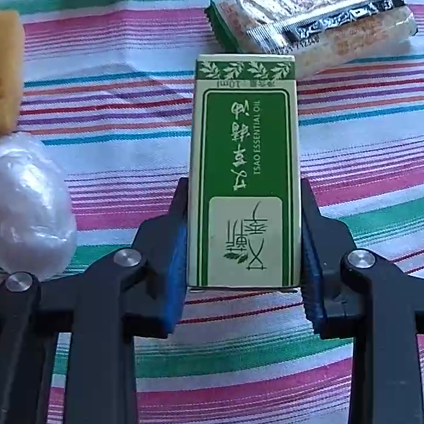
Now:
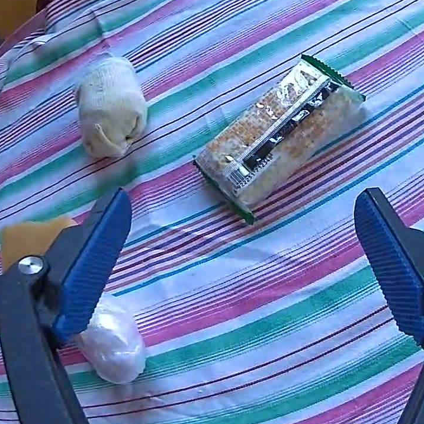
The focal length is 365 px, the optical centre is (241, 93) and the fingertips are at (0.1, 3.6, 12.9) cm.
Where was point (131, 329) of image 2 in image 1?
[63, 201]
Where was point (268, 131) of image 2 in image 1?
[319, 11]
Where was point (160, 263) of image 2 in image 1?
[120, 118]
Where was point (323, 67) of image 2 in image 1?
out of view
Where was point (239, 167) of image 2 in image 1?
[275, 34]
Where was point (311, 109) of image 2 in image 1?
[372, 13]
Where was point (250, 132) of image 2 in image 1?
[296, 4]
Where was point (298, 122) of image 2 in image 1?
[355, 18]
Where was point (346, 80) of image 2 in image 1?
[404, 4]
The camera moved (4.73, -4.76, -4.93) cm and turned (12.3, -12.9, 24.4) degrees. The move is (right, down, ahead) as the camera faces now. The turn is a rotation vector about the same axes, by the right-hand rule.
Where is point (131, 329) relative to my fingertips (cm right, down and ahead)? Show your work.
Same point in image 1: (63, 201)
Lens distortion: too large to triangulate
Estimated depth ≈ 15.5 cm
Right of the camera ≈ -5.8 cm
Down from the camera ≈ 12.4 cm
Offset = (right, down, depth) - fingertips = (-5.8, 12.4, 15.5) - (0.1, 3.6, 12.9) = (-5.9, 8.8, 2.6) cm
If I closed now, would that point be between the fingertips? no
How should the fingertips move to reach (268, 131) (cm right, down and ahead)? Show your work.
Same point in image 1: (319, 11)
Lens distortion: small
With the camera's turn undone = (319, 11) rotated by (-12.3, 12.9, -24.4) degrees = (377, 43)
Disparity in x = 377 - 268 = 109 px
Pixels from centre = 377 - 241 = 136 px
Depth = (focal length * move right - pixels from centre * move ahead) / disparity = (365 * 4.73 - 136 * (-4.93)) / 109 = (1726.45 - (-670.48)) / 109 = 2396.93 / 109 = 22.0 cm
Right of the camera = (x - centre x) * depth / focal length = (268 - 241) * 22.0 / 365 = 1.6 cm
Down from the camera = (y - centre y) * depth / focal length = (131 - 93) * 22.0 / 365 = 2.3 cm
Offset = (right, down, depth) - fingertips = (1.6, 2.3, 22.0) - (0.1, 3.6, 12.9) = (1.5, -1.3, 9.1) cm
If I closed now, would that point be between the fingertips? no
